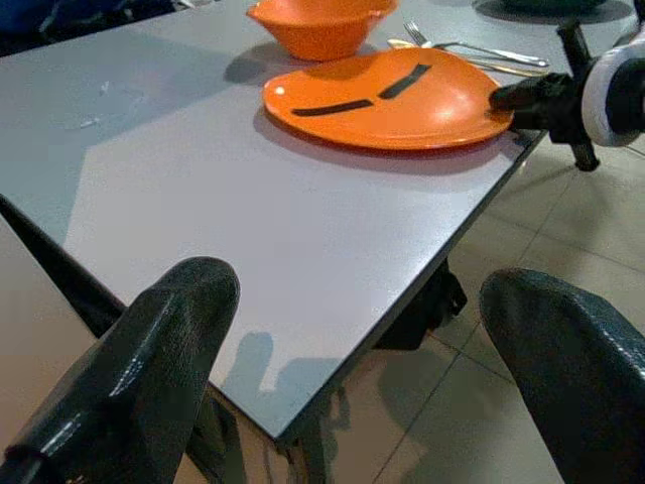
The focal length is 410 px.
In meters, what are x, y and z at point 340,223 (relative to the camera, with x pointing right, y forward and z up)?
(0.009, 0.277, 0.013)

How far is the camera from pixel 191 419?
0.079m

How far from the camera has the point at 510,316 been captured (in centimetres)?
9.2

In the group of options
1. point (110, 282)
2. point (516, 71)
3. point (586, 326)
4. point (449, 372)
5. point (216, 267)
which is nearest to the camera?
point (586, 326)

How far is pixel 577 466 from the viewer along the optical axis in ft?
0.234

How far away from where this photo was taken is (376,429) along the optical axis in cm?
83.4

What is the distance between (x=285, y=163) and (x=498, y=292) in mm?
260

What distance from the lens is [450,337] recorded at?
0.976m

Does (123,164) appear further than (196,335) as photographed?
Yes

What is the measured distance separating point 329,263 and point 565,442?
0.181 meters

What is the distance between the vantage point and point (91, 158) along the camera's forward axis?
0.353 meters

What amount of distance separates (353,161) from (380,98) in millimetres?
122

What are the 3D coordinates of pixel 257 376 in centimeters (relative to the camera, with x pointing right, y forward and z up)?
(-3.3, 19.5, -6.3)

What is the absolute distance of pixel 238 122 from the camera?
391 mm

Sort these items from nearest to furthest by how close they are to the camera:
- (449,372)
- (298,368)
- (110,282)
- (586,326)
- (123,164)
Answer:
(586,326) < (298,368) < (110,282) < (123,164) < (449,372)

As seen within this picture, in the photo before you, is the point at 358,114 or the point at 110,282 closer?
the point at 110,282

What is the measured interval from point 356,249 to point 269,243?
0.055 m

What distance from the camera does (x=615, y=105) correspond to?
26.5cm

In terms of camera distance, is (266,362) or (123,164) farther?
(123,164)

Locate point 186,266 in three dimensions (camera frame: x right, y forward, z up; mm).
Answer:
(-30, 89, -5)

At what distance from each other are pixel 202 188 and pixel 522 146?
10.29 inches

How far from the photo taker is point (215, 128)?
1.261ft

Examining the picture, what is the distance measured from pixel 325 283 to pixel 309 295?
0.041 feet
